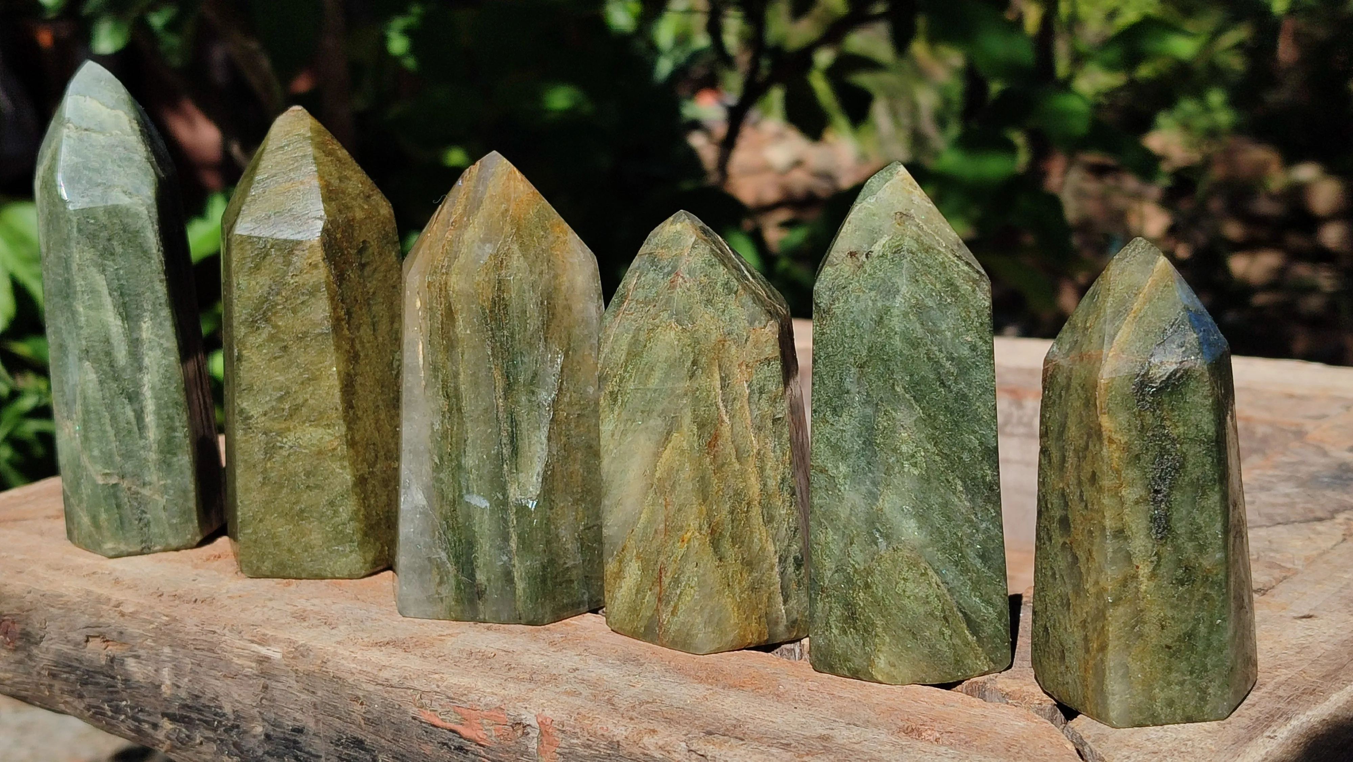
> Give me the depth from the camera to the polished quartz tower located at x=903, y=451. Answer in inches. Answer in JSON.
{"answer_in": 13.0}
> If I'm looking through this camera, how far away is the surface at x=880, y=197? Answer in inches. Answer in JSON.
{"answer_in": 13.0}
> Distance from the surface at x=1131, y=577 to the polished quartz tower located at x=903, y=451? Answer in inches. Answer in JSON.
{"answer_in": 1.8}
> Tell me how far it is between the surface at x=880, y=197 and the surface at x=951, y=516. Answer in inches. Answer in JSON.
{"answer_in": 2.3}
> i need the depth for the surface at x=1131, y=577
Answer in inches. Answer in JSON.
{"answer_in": 12.4}
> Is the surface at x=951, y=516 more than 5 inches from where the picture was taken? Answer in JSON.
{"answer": true}
